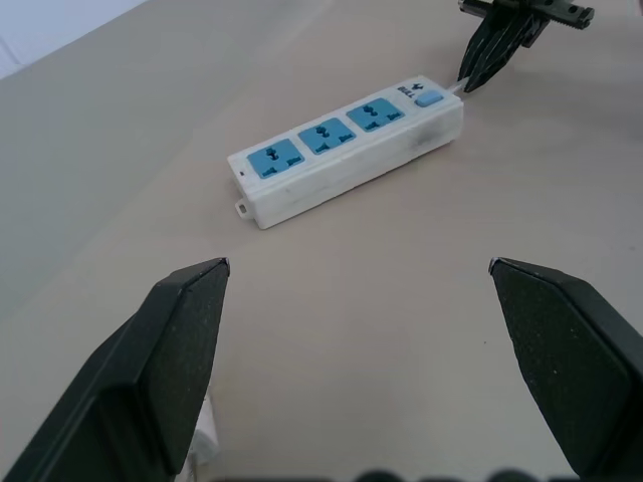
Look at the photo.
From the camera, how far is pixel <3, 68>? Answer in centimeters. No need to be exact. 52 cm.
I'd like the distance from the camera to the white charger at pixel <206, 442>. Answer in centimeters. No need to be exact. 18 cm.
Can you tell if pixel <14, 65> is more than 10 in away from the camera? Yes.
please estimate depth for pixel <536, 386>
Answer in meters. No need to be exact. 0.08 m.
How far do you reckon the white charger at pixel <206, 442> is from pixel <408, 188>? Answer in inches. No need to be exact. 8 in.
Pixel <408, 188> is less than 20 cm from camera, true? No.
